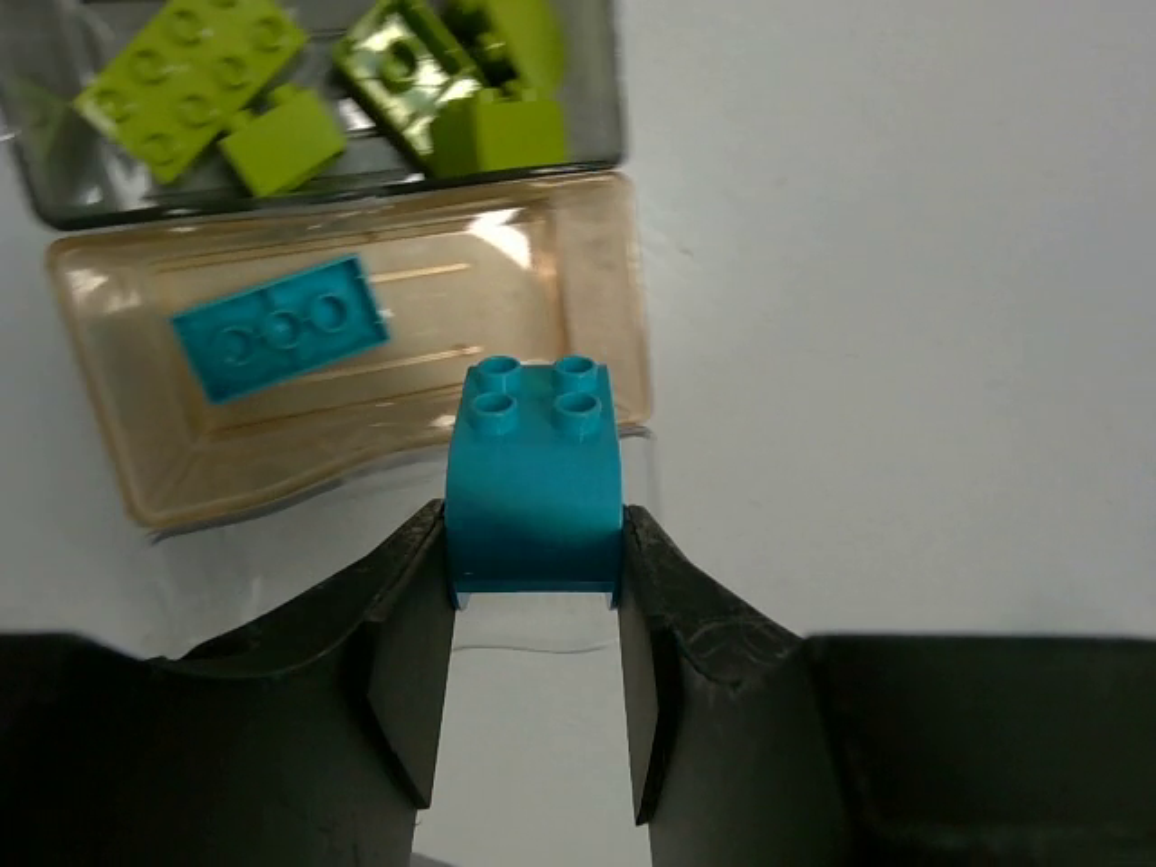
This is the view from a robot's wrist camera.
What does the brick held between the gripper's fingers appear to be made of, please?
It appears to be plastic.

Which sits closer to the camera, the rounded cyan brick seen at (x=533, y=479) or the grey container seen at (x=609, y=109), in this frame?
rounded cyan brick

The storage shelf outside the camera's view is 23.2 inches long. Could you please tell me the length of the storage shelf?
23.2 inches

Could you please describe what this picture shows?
A gripper holds a blue toy brick above a pale surface, near a tan container with another blue brick in it and a grey container of green bricks.

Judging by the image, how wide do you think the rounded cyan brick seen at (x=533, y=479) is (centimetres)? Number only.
3.2

